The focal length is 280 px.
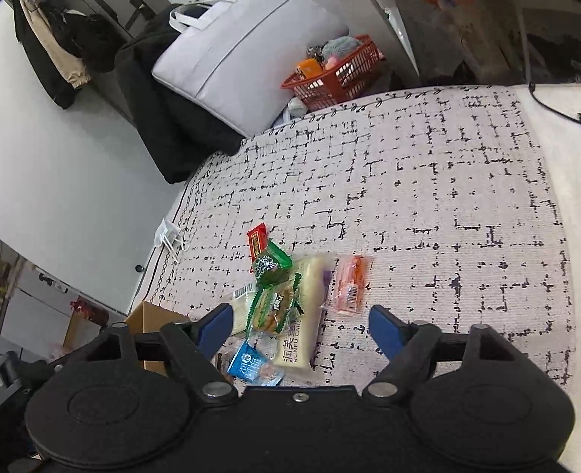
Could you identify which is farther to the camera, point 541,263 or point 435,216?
point 435,216

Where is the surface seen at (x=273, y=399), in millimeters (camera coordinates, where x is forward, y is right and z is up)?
(55, -4, -36)

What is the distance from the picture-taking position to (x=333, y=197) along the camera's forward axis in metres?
0.339

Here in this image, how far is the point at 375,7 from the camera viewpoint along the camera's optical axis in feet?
0.933

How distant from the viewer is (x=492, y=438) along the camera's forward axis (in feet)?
0.104

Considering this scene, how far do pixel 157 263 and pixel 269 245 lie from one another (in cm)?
32.5

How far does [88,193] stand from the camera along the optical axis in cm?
113.9

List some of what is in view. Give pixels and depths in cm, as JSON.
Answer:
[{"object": "green packet", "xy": [271, 265], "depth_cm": 28.9}, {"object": "cream cake pack", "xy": [302, 320], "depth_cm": 24.4}, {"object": "blue packet", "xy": [251, 363], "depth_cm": 27.0}]

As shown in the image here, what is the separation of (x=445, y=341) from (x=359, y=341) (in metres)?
0.163

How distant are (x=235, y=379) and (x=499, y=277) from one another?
293 millimetres

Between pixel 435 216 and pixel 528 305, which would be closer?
pixel 528 305

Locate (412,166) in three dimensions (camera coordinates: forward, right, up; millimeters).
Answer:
(289, 136, 80)

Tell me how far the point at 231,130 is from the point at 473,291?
495 mm

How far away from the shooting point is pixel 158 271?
510mm

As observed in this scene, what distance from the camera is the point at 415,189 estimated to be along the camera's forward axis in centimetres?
27.2

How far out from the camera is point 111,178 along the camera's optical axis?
4.072 ft

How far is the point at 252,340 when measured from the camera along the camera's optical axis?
310 millimetres

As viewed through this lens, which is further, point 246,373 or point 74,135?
point 74,135
